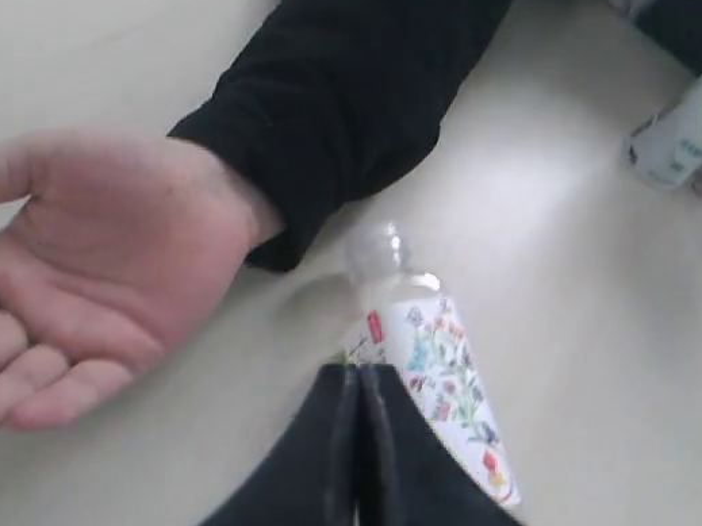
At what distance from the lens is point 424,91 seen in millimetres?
400

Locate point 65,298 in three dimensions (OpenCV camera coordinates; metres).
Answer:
(-0.108, 0.013, 0.255)

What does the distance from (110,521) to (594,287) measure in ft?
1.211

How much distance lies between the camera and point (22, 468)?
0.320 m

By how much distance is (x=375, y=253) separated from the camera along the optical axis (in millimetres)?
398

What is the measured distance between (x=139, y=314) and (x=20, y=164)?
0.070 metres

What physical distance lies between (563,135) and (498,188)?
107 mm

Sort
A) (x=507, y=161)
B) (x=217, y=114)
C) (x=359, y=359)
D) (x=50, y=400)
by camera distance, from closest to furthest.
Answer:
1. (x=50, y=400)
2. (x=217, y=114)
3. (x=359, y=359)
4. (x=507, y=161)

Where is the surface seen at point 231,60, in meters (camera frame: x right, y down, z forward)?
(-0.086, -0.147, 0.477)

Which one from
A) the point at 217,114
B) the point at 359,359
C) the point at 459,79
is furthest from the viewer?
the point at 459,79

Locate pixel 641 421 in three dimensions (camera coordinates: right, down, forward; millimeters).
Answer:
(202, 110, 469)

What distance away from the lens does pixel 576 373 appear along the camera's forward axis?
1.534ft

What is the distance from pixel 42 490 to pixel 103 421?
4.0 centimetres

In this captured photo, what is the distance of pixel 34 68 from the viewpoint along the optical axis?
417 millimetres

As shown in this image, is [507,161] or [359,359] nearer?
[359,359]

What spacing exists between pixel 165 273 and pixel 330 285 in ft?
0.558

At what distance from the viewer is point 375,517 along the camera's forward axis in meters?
0.087

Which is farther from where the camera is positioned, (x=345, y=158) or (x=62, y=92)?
(x=62, y=92)

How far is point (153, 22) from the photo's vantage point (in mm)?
467

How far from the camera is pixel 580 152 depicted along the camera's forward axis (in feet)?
1.900

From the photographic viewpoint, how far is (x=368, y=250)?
399 millimetres

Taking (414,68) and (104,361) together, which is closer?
(104,361)

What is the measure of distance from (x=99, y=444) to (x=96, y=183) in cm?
14.9
